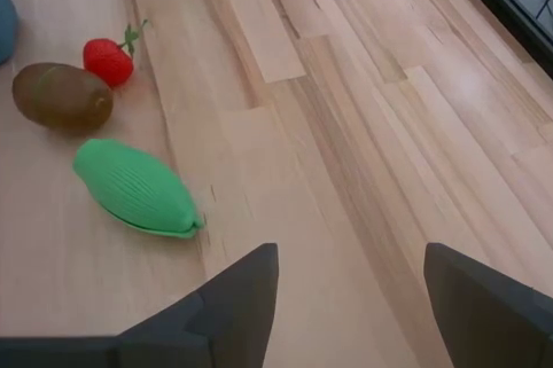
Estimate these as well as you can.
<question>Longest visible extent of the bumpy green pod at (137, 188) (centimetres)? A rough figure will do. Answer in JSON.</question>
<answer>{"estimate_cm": 9}</answer>
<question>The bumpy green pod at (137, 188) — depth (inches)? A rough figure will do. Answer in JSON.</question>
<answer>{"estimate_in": 9}</answer>
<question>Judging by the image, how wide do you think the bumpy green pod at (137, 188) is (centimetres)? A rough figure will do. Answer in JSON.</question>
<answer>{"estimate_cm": 5}</answer>
